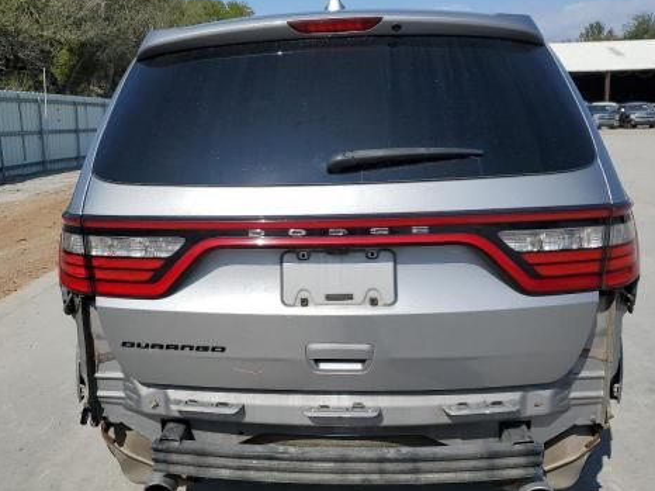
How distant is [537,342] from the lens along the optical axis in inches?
87.6

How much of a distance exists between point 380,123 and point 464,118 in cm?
28

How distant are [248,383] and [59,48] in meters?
35.3

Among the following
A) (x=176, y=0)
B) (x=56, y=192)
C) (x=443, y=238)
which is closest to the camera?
(x=443, y=238)

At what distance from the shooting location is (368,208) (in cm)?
215

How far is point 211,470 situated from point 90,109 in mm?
25508

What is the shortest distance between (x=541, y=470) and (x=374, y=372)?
0.66m

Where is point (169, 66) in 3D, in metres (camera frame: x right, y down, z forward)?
(-0.59, -0.66, 2.55)

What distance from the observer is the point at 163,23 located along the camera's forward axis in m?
41.1

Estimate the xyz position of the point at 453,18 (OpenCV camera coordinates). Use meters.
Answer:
(0.44, -0.79, 2.47)

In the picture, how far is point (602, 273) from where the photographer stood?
2.26 m

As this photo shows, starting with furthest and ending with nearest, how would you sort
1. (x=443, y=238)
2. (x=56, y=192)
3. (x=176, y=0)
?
(x=176, y=0), (x=56, y=192), (x=443, y=238)

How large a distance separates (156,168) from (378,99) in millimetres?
786

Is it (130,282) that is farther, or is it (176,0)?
(176,0)

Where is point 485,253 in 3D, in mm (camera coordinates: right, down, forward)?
(492, 27, 2182)

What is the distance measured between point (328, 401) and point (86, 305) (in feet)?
2.96

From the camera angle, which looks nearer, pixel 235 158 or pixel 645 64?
pixel 235 158

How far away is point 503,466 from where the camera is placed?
2.26 m

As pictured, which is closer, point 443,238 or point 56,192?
point 443,238

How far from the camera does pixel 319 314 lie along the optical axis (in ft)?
7.15

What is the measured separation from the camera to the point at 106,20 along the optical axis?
116 feet

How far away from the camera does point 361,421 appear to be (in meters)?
2.28

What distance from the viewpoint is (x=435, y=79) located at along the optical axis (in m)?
2.40
